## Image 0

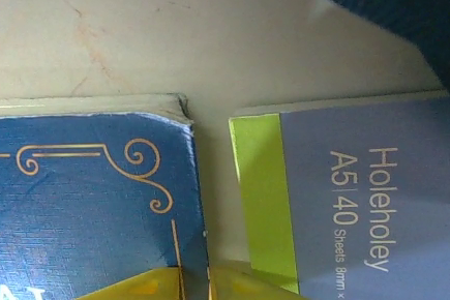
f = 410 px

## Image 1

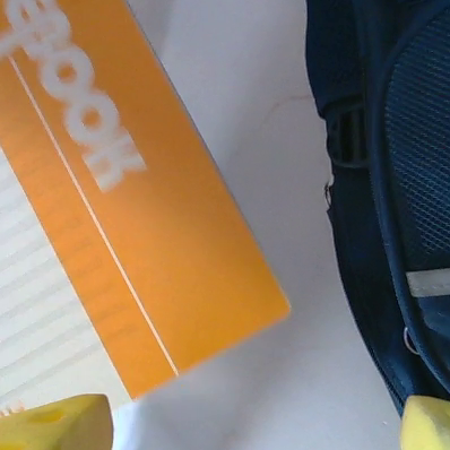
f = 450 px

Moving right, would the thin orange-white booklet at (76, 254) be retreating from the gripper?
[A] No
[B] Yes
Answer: [A]
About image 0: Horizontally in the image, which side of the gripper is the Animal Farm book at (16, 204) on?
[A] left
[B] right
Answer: [A]
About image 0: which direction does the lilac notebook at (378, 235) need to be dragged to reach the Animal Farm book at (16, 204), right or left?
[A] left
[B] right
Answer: [A]
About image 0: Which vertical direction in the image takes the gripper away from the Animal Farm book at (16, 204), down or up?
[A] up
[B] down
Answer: [B]
